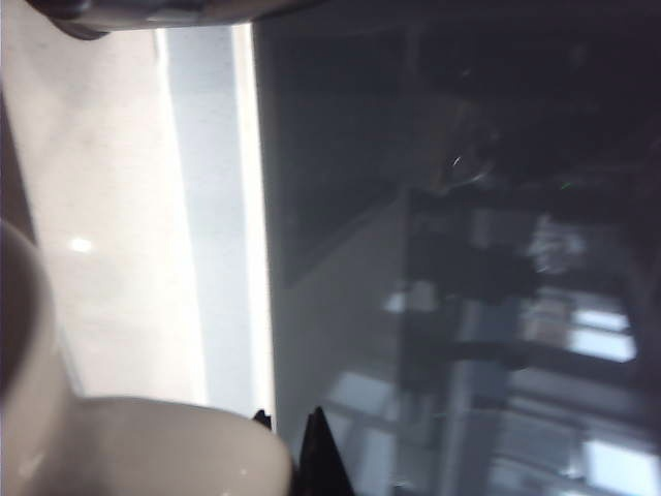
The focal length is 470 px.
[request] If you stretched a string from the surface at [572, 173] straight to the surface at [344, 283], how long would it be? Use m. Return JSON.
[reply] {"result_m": 0.151}
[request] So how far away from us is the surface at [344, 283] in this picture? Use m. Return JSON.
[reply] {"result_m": 0.316}
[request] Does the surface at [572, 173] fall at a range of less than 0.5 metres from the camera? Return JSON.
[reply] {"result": true}
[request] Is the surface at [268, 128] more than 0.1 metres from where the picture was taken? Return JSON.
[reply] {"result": true}
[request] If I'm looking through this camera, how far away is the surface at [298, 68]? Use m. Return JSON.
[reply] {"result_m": 0.270}
